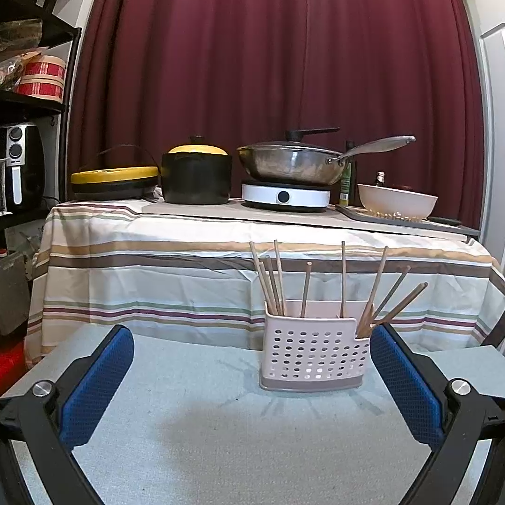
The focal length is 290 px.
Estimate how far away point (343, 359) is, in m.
0.426
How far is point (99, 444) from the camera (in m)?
0.280
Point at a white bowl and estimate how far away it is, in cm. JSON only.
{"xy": [385, 200], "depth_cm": 65.9}
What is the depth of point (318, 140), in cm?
101.0
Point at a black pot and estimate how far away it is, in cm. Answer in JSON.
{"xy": [196, 173], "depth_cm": 75.8}
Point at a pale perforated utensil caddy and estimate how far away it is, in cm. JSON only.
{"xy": [315, 352], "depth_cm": 41.9}
